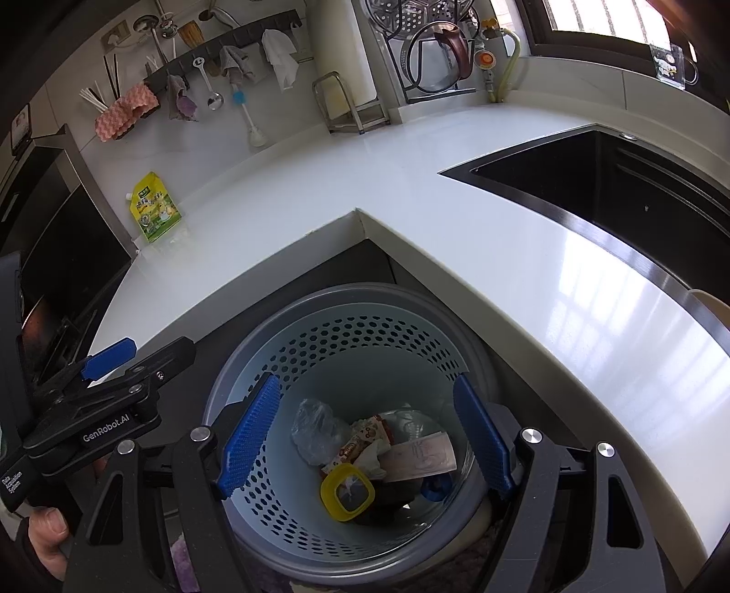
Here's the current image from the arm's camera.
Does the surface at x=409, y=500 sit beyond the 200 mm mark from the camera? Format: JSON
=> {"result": true}
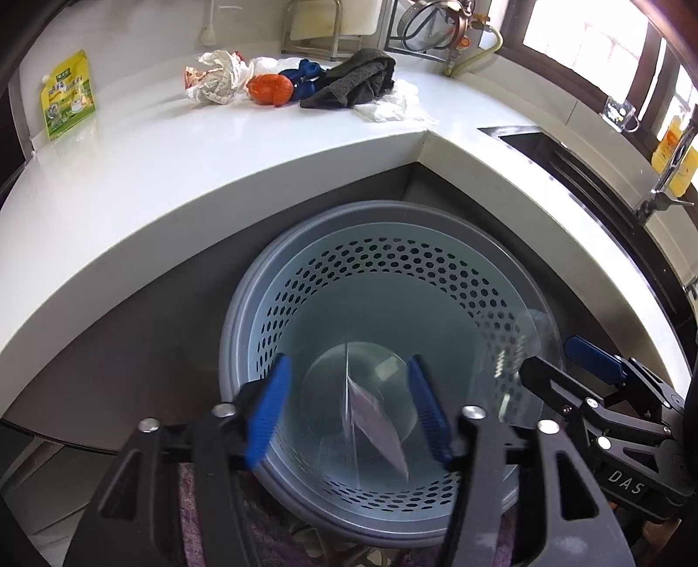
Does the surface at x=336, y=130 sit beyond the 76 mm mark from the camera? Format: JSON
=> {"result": true}
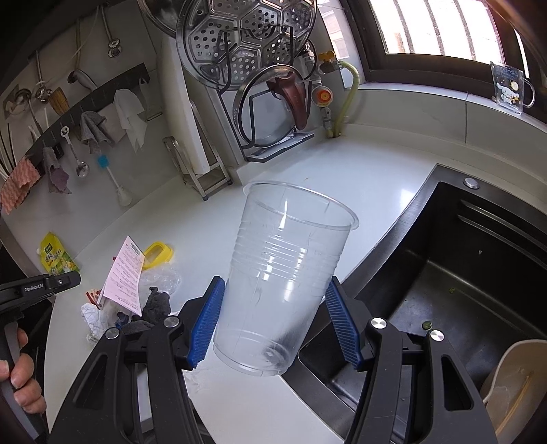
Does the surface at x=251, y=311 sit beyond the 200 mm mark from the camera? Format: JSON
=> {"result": false}
